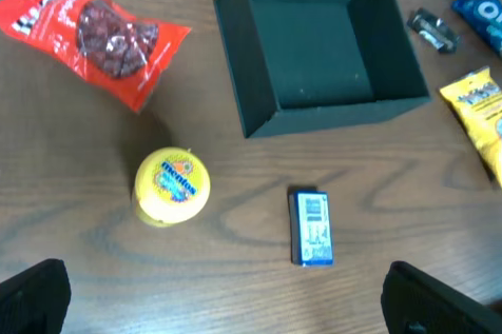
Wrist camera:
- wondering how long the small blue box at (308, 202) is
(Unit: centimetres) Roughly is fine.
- About 8 cm
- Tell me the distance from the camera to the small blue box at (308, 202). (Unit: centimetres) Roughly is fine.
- About 36 cm
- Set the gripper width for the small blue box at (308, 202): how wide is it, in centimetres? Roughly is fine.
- About 4 cm
